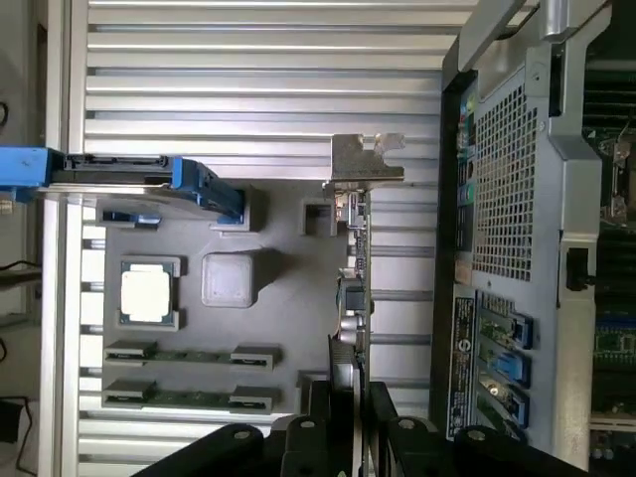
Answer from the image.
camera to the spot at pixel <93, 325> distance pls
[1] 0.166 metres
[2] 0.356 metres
[2]
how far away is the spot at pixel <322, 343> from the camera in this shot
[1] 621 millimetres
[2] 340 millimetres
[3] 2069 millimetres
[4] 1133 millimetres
[2]
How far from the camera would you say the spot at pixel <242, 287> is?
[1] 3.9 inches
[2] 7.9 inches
[2]
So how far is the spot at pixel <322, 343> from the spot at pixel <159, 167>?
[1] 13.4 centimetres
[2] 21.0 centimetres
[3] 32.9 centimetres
[2]
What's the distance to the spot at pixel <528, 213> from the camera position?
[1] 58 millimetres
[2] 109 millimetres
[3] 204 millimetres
[3]
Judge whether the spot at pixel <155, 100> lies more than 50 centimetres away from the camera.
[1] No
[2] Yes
[1]
